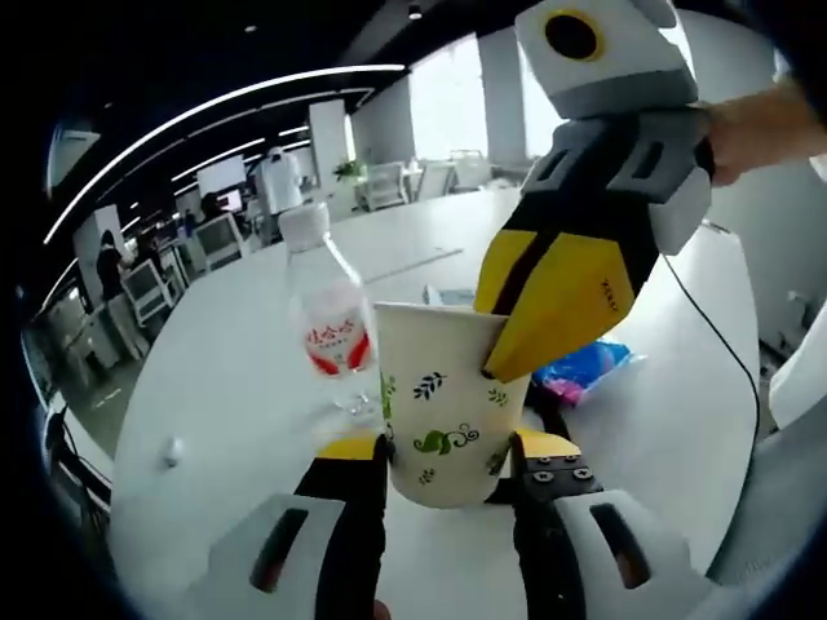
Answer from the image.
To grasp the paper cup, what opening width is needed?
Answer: I'd say 52 millimeters.
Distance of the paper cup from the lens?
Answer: About 86 millimeters.
